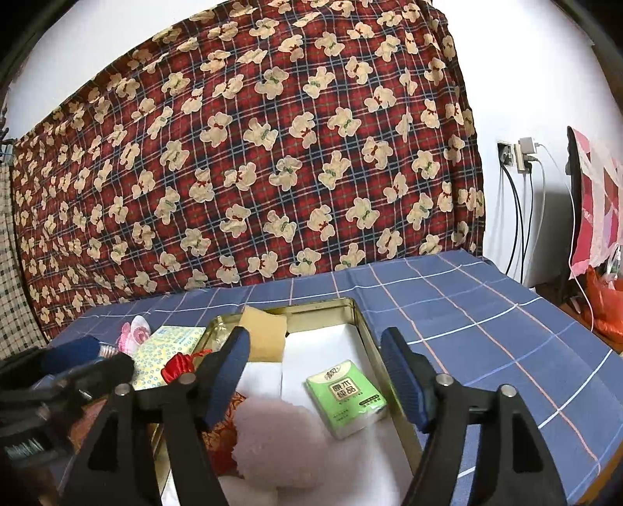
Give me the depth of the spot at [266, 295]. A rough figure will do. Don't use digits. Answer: four hundred seventy-five millimetres
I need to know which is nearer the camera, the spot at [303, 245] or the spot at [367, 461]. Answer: the spot at [367, 461]
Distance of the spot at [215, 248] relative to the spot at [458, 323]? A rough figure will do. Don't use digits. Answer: four hundred ninety-six millimetres
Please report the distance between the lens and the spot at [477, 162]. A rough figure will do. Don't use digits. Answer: four hundred forty-five millimetres
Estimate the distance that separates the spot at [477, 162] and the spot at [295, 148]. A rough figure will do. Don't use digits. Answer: four hundred thirty-nine millimetres
